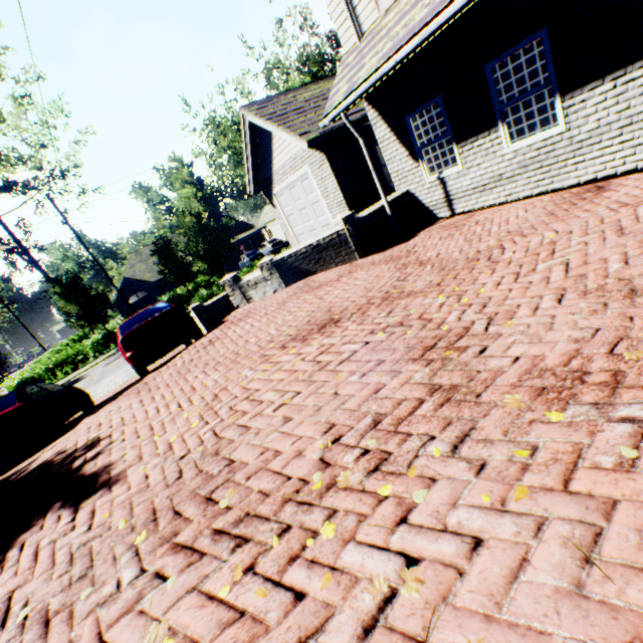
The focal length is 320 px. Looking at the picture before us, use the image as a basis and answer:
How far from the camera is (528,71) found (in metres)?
5.76

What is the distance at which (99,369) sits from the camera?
22.4 m

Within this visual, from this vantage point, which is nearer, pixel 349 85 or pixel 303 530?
pixel 303 530

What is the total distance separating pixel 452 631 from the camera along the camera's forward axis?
1343 millimetres

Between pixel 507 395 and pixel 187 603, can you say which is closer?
pixel 187 603

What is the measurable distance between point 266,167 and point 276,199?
139cm

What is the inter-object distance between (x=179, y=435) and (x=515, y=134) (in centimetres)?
810

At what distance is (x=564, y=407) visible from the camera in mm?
2066

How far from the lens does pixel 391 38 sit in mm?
6070

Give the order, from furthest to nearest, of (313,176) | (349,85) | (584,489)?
(313,176) → (349,85) → (584,489)

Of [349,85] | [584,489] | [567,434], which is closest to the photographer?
[584,489]

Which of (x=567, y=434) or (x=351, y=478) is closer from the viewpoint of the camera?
(x=567, y=434)

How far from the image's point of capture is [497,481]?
5.96 ft

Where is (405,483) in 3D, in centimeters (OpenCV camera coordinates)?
(53, 103, 204)

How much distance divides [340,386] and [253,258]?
1243 inches

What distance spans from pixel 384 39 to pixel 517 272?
559 cm

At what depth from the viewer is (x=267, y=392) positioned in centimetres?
383

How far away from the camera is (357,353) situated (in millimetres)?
3787

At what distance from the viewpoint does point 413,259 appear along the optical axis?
6.30 metres

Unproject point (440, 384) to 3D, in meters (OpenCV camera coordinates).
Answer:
(1.01, 0.53, 2.73)

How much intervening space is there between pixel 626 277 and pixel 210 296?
16.3 meters

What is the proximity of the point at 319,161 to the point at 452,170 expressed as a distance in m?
4.86

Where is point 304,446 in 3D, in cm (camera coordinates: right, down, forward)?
(-14, 106, 273)
